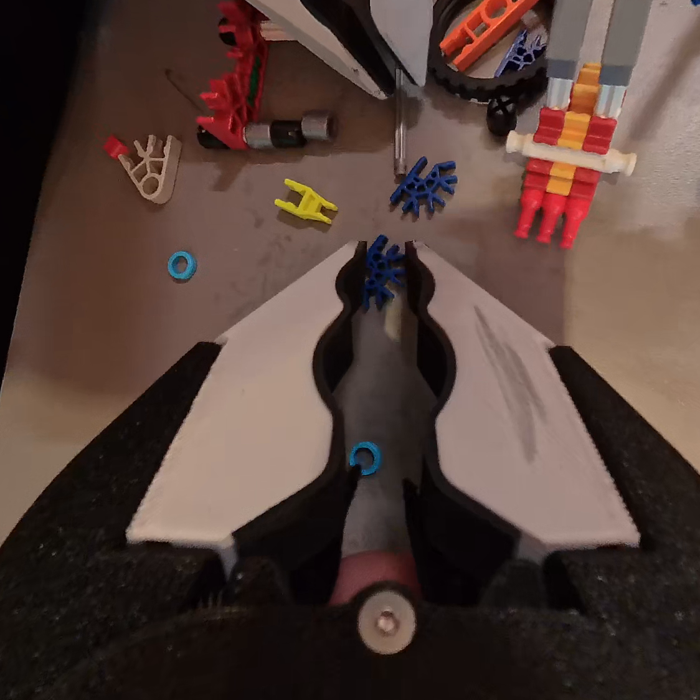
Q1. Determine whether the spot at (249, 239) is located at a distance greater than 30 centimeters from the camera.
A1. No.

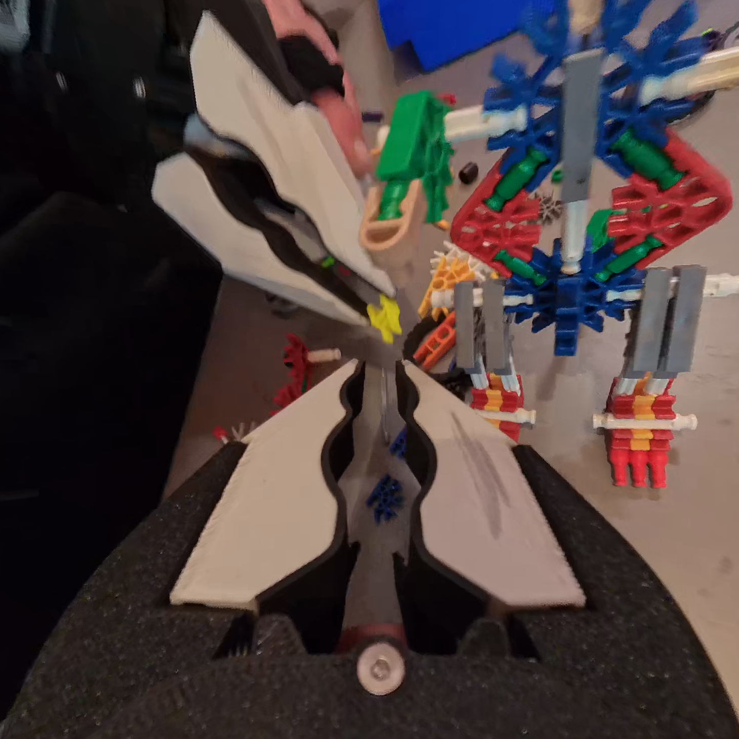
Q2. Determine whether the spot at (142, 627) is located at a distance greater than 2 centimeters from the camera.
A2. Yes.

